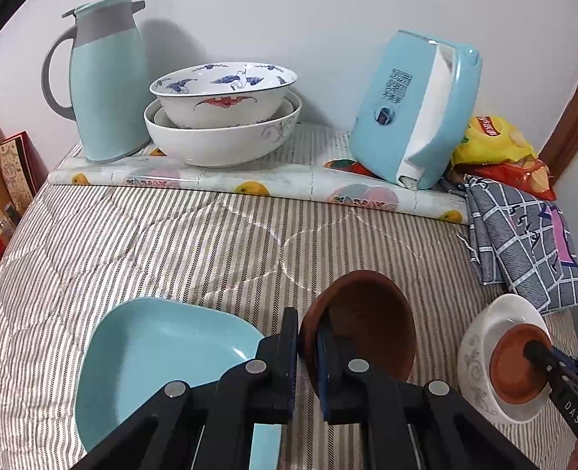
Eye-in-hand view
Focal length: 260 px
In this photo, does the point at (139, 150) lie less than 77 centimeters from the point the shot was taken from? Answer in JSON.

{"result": true}

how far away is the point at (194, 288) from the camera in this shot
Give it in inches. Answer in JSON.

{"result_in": 8.4}

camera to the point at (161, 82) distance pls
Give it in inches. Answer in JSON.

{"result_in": 10.4}

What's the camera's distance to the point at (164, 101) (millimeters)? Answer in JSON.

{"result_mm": 228}

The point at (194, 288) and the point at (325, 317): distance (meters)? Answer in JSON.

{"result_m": 0.148}

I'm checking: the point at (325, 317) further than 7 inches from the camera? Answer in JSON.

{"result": false}

